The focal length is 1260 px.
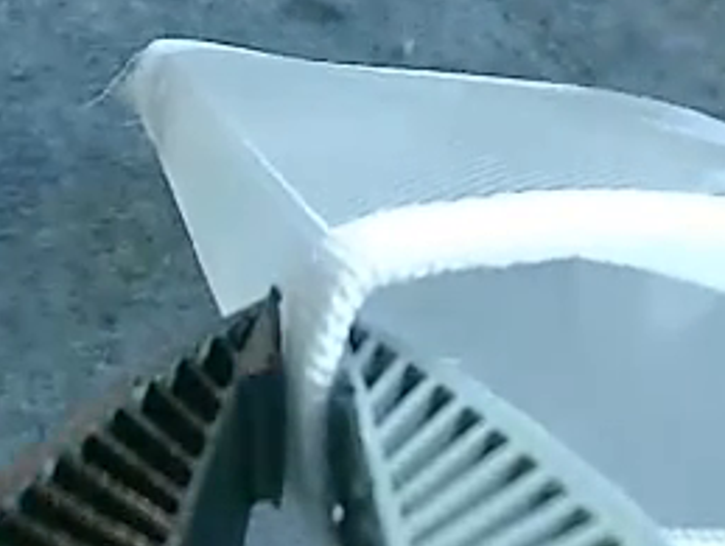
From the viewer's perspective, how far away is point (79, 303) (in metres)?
0.324

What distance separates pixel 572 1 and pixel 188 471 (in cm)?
26.9

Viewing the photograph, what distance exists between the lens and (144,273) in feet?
1.073

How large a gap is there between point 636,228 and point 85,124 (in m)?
0.227

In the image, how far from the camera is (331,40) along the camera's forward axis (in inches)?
13.54

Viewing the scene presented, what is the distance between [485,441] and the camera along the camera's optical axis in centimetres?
11.0

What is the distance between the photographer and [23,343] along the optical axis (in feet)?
1.054

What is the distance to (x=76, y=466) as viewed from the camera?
0.105 meters

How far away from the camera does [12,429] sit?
31.6 cm

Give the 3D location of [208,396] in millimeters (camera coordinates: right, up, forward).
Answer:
(-15, -12, 120)

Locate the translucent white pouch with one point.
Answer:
[692,376]

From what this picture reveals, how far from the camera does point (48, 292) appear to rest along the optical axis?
32.5 cm

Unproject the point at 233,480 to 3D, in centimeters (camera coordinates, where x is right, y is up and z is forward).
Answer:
(-1.2, -1.9, 11.9)
